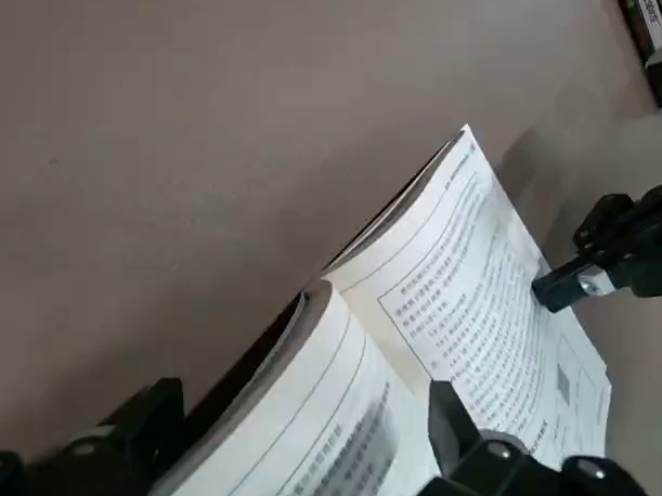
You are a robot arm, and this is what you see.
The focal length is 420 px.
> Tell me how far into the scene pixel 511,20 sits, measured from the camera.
approximately 36.1 centimeters
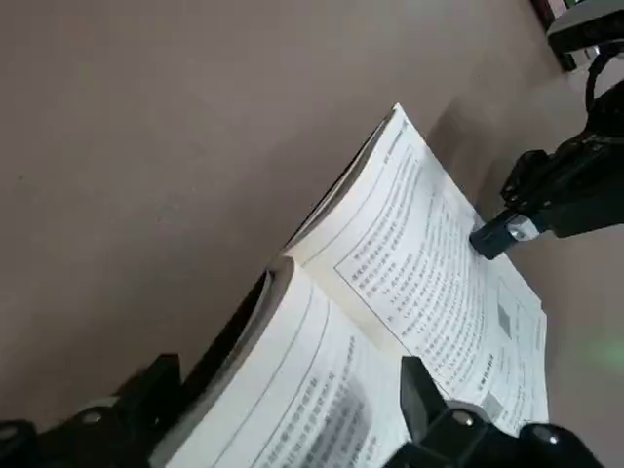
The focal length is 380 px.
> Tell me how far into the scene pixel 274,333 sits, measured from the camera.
approximately 14.0 centimeters
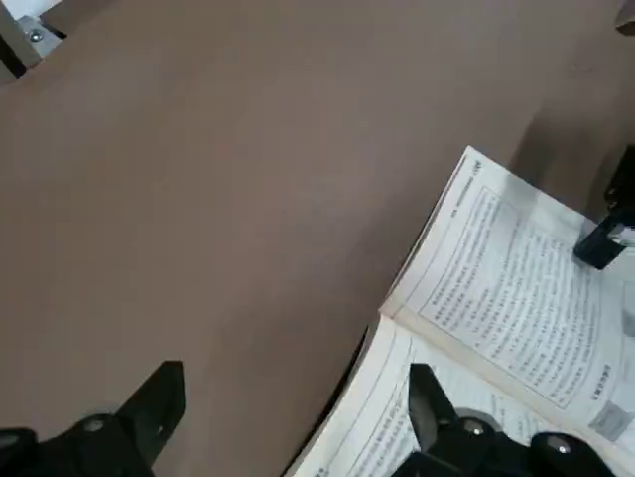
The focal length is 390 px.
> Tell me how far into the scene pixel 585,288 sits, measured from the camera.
approximately 30.0 centimeters
